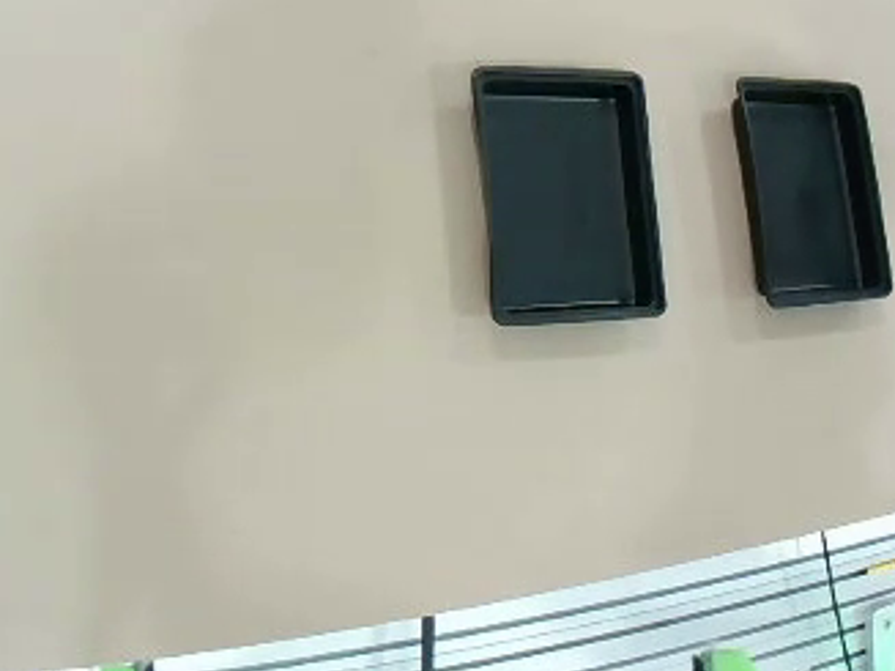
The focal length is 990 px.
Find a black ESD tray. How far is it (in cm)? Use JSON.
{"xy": [565, 149], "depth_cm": 73.5}
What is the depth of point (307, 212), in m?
0.68
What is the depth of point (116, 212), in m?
0.64
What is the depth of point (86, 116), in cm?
63.6
